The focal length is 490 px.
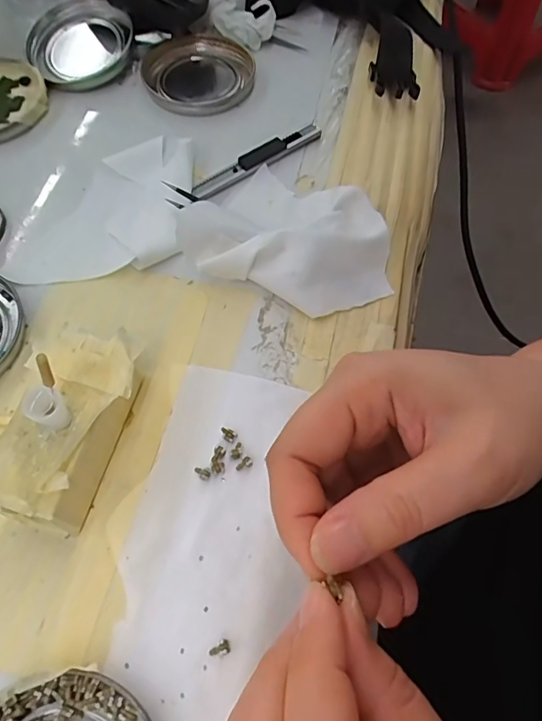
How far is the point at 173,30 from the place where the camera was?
345 mm

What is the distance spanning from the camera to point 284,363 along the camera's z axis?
0.249 metres

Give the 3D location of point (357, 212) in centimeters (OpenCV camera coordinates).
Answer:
(4.9, -8.4, 27.5)

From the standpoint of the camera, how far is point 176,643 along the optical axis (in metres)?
0.193

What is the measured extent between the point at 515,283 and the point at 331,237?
1255mm

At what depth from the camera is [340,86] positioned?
0.348 metres

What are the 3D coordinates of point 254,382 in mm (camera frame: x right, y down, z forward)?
(-8, 11, 244)

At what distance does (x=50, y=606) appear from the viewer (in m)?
0.199

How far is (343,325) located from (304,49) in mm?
242

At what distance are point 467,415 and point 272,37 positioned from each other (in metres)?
0.341

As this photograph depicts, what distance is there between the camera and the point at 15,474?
7.45 inches

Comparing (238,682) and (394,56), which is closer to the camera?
(238,682)

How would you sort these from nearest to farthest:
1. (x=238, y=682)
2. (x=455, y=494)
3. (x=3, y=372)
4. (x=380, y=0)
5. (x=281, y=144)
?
(x=455, y=494), (x=238, y=682), (x=3, y=372), (x=281, y=144), (x=380, y=0)

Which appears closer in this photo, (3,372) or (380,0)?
(3,372)

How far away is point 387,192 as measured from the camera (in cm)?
29.2

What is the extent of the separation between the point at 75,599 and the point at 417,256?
254mm

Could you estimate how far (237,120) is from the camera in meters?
0.334

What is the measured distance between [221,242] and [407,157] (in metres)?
0.144

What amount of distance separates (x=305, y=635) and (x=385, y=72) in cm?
33.7

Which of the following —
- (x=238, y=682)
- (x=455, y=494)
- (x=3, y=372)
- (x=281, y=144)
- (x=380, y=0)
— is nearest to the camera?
(x=455, y=494)

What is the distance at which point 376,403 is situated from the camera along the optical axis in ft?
0.529

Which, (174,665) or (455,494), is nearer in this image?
(455,494)

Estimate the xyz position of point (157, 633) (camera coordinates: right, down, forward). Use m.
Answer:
(-0.045, 0.109, 0.194)
